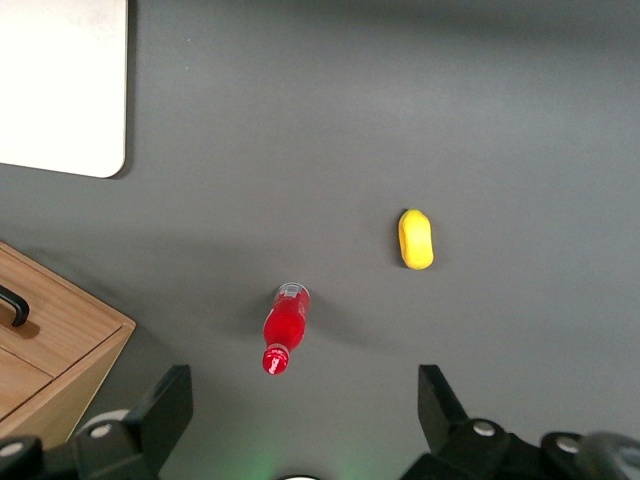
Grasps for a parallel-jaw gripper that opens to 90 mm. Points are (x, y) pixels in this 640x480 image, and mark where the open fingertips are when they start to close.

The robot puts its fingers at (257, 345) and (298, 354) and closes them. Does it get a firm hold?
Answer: Yes

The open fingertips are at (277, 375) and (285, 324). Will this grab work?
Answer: Yes

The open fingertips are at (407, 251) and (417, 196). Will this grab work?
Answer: No

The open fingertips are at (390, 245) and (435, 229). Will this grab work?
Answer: Yes

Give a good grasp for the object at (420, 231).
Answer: [[392, 240], [433, 235]]

